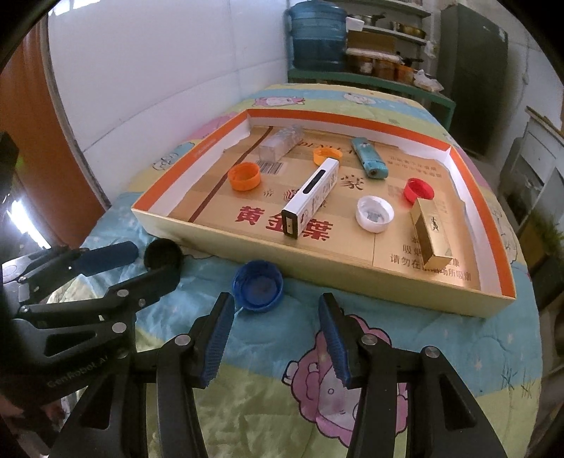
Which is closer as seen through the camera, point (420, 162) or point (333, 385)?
point (333, 385)

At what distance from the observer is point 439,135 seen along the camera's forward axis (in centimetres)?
30.8

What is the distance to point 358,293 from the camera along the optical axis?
0.126 m

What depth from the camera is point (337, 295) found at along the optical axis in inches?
5.05

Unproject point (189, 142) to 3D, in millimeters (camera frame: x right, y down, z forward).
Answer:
(-138, -151, 291)

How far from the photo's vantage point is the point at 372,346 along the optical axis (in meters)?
0.071

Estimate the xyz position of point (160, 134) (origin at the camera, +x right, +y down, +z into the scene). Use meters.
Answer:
(-0.189, -0.170, 0.280)

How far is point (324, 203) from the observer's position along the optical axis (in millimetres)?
179

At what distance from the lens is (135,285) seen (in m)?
0.101

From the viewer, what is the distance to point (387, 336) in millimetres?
107

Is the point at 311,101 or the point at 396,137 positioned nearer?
the point at 396,137

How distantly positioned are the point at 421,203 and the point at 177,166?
0.733ft

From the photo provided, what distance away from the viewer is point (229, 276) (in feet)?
0.466

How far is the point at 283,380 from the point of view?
100 millimetres

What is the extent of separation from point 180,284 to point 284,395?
10.0cm

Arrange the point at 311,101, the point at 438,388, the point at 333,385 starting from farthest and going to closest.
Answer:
the point at 311,101, the point at 333,385, the point at 438,388

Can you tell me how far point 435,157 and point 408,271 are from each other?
0.660 ft

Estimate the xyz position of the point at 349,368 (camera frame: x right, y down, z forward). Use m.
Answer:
(0.025, 0.045, 0.064)

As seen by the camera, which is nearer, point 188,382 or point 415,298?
point 188,382

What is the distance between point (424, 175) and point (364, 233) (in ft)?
0.444

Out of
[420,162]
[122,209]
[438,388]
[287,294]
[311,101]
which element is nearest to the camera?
[438,388]

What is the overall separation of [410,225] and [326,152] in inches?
4.54

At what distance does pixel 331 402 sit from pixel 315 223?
0.409ft
